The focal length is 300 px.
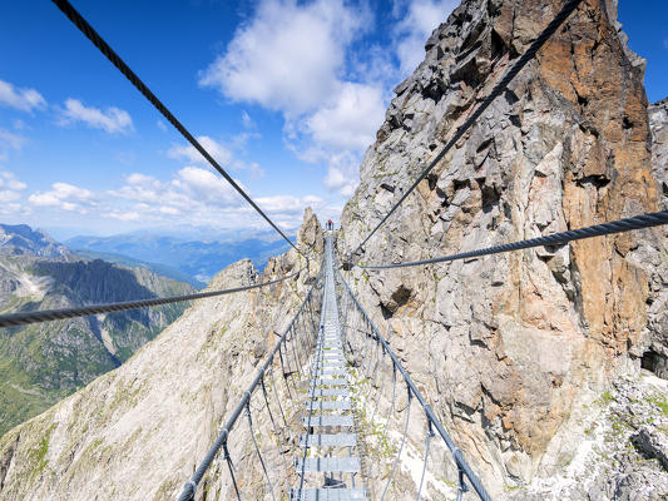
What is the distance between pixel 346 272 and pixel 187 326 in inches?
1880

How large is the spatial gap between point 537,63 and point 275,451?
21.0 metres

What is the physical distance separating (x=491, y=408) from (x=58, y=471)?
227 ft

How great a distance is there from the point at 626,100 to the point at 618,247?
18.9ft

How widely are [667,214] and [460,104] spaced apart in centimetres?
1759

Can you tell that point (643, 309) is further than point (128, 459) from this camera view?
No

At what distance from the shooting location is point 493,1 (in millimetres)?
14596

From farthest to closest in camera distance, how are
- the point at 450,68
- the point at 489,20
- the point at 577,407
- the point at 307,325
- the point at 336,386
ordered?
the point at 307,325 > the point at 450,68 > the point at 489,20 > the point at 577,407 > the point at 336,386

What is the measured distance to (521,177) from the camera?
1136 centimetres

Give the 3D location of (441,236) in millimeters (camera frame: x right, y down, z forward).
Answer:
(5282, -694, 14869)

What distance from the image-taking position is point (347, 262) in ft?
70.9

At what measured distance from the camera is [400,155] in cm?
2091

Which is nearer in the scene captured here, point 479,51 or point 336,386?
point 336,386

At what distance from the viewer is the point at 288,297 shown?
24.8 m

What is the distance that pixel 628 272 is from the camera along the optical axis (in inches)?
448

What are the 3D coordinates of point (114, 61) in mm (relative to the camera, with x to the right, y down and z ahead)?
(-2173, -1863, 2898)

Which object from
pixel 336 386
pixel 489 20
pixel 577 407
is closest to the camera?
pixel 336 386

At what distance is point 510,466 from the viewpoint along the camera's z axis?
1044cm

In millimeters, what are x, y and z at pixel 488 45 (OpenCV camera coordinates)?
(7588, -10103, 14992)

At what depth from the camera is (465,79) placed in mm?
16978

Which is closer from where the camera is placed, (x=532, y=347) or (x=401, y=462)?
(x=532, y=347)

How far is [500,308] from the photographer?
11.1 m

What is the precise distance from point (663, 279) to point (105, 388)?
7344 cm
